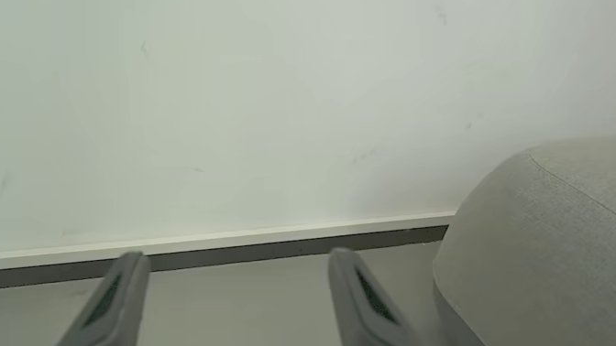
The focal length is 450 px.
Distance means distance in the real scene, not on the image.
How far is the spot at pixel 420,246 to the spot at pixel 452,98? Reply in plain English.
Roughly 295 millimetres in a straight line.
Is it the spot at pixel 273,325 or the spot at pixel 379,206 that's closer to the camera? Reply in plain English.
The spot at pixel 273,325, it seems.
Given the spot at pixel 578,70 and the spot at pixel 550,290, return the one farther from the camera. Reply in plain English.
The spot at pixel 578,70 is the farther one.
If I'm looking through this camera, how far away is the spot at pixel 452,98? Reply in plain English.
Somewhere near 802 millimetres.
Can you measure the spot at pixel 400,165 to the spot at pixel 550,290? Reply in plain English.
I get 365 millimetres.
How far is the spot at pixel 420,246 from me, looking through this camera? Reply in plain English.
Close to 927 millimetres.
